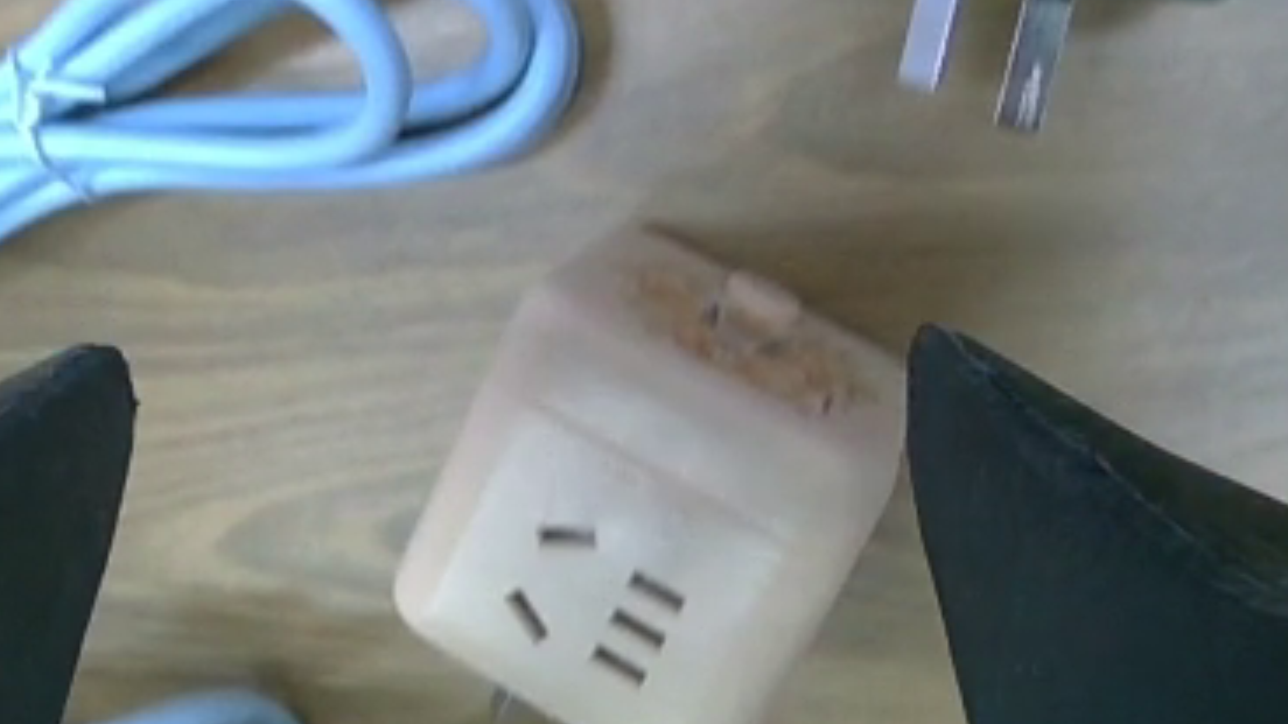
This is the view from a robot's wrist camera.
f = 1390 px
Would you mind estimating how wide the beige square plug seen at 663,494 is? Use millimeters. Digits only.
53
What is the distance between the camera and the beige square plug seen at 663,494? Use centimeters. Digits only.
17.9
